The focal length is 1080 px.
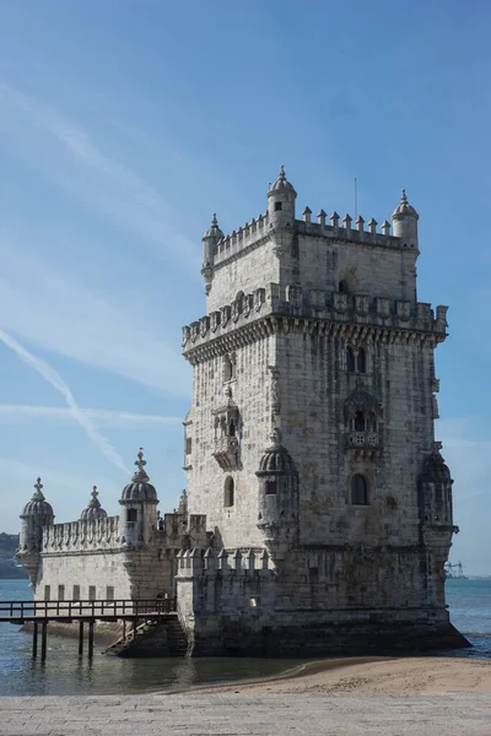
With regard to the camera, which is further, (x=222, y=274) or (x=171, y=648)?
(x=222, y=274)

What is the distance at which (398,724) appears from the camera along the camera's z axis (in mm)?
24797

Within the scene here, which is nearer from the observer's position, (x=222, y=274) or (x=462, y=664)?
(x=462, y=664)

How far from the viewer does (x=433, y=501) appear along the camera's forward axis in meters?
51.8

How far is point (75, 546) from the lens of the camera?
61.5 metres

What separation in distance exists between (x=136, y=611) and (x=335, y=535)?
33.0 ft

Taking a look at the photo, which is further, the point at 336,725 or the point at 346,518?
the point at 346,518

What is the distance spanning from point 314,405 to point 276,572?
312 inches

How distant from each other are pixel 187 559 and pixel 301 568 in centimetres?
520

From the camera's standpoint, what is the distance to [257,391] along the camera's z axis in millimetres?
50875

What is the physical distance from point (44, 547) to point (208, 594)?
22.9 m

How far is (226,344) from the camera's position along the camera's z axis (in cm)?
5419

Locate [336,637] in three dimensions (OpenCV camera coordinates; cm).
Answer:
(411, 1210, 4838)

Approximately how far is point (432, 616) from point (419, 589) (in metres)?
1.46

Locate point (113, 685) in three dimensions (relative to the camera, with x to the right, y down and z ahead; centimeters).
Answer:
(-491, 1181, 4009)

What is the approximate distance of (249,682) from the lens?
38.6 m

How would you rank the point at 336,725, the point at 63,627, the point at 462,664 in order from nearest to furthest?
the point at 336,725 < the point at 462,664 < the point at 63,627

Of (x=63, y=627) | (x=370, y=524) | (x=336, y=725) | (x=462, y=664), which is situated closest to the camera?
(x=336, y=725)

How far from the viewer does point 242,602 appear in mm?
46969

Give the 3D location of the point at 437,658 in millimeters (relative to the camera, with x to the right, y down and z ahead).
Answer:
(8120, 12271, 45531)

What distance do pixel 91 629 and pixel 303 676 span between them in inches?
486

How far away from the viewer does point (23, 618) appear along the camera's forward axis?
47219mm

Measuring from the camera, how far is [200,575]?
1837 inches
